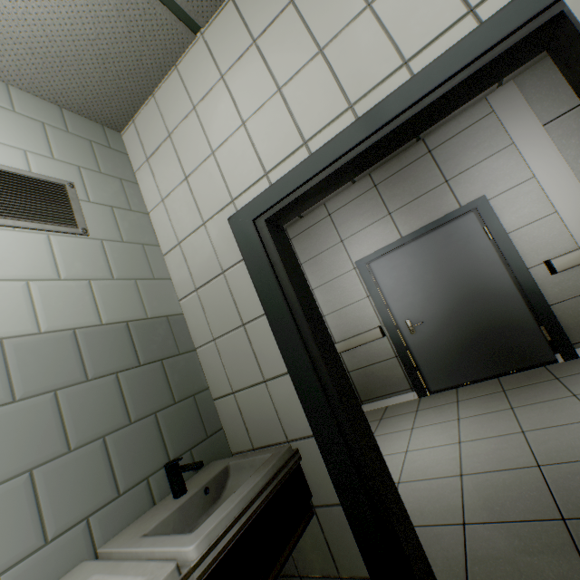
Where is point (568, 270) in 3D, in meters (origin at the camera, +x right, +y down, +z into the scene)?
(3.23, -0.23, 3.36)

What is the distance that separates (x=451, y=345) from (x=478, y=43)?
3658mm

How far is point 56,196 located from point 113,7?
99 cm

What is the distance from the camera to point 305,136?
1423mm

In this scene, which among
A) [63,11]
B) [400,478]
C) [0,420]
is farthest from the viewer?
[400,478]

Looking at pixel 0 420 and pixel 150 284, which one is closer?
pixel 0 420

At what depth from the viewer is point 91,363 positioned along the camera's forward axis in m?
1.34

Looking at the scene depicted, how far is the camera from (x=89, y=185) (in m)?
1.73

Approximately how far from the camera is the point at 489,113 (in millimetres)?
3658

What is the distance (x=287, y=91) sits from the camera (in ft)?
4.79

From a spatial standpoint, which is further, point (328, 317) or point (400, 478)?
point (328, 317)

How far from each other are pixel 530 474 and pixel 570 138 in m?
3.64

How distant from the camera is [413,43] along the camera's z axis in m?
1.18

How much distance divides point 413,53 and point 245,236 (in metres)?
1.09

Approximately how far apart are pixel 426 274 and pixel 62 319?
13.3ft

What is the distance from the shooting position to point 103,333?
1437mm

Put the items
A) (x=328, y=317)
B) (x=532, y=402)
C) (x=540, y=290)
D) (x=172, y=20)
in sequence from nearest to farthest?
(x=172, y=20)
(x=532, y=402)
(x=540, y=290)
(x=328, y=317)

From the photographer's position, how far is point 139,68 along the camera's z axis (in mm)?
1775

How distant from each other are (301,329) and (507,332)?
3457 mm

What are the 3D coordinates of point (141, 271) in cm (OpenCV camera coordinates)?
(-91, -11, 177)

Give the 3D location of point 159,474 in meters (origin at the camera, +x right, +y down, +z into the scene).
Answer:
(-0.62, 0.87, 1.37)

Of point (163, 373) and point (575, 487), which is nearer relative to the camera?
point (163, 373)

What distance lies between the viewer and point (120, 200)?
1867 mm
